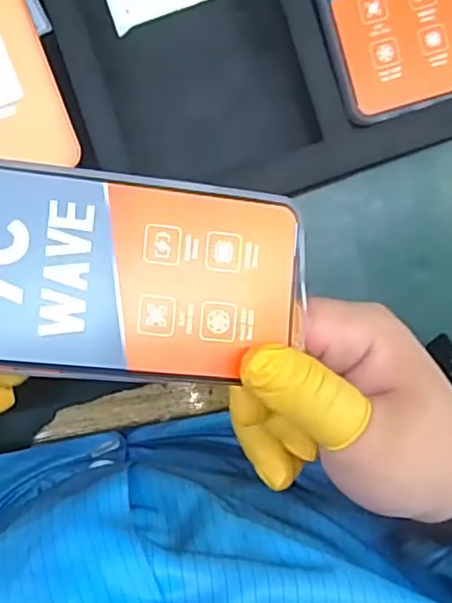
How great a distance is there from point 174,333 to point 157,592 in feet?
0.328

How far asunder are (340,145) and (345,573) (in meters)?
0.213

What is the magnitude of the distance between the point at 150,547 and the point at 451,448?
126mm

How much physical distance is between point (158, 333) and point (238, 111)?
173 millimetres

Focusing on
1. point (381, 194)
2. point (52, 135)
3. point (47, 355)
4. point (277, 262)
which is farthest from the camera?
point (381, 194)

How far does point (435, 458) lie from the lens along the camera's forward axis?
261 mm

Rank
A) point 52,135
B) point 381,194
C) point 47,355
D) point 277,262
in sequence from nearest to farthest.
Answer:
point 47,355, point 277,262, point 52,135, point 381,194

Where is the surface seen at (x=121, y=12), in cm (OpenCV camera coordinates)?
(-5.8, -15.9, 35.3)

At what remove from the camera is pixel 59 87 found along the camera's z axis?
336mm

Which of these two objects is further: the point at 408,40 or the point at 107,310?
the point at 408,40

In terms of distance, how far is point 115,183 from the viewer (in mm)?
243

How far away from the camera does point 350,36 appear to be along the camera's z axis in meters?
0.361

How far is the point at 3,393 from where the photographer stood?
0.259 metres

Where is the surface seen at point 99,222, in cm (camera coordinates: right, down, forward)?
(-4.8, -3.0, 23.9)

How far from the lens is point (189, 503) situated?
29.5 centimetres

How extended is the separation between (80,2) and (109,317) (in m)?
0.201

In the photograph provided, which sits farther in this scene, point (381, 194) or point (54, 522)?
point (381, 194)

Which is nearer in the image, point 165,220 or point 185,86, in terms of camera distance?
point 165,220

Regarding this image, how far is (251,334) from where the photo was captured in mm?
253

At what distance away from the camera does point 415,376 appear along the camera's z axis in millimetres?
265

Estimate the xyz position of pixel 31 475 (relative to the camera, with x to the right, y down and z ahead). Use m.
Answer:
(-0.124, 0.111, 0.393)

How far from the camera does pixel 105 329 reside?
23.6 centimetres

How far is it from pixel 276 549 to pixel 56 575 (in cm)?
9.1
